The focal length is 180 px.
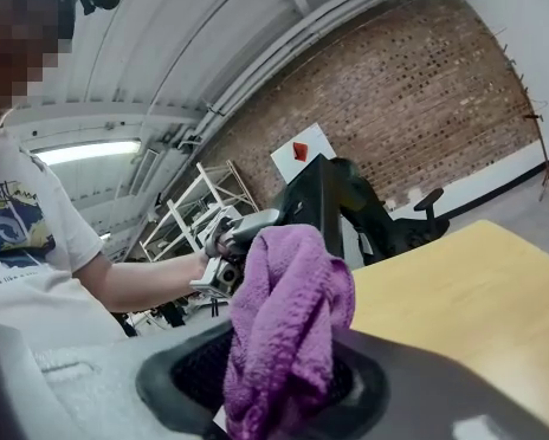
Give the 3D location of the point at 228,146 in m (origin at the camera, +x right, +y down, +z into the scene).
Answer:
(-0.623, -1.037, 2.375)

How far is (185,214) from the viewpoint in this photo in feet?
10.154

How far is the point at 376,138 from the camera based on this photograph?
1670 millimetres

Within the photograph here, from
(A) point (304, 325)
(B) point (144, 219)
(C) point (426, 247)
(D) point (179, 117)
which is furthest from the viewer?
(B) point (144, 219)

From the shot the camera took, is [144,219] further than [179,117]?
Yes

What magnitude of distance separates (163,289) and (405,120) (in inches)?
88.21

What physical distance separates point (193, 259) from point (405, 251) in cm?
104.5

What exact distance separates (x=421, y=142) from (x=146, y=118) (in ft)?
9.347

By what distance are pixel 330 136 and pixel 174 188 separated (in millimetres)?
2808

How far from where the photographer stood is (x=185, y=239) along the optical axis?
3.145 m

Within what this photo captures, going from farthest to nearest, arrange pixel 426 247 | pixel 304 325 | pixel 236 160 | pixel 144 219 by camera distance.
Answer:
1. pixel 144 219
2. pixel 236 160
3. pixel 426 247
4. pixel 304 325

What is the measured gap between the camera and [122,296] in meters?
0.244

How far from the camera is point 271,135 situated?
2.106 metres

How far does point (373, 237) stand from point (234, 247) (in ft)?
3.275

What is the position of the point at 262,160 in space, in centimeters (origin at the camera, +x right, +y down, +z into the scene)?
(-15.4, -76.7, 225.2)

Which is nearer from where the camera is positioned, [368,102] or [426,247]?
[426,247]

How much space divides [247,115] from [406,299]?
2444mm

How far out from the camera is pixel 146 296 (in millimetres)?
260

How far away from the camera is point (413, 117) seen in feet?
4.713

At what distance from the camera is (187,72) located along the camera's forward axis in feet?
4.962

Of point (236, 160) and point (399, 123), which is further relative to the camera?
point (236, 160)

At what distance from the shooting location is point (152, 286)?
26.2cm

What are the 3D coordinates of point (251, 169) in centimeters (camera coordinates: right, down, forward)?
(-30.3, -67.3, 235.0)
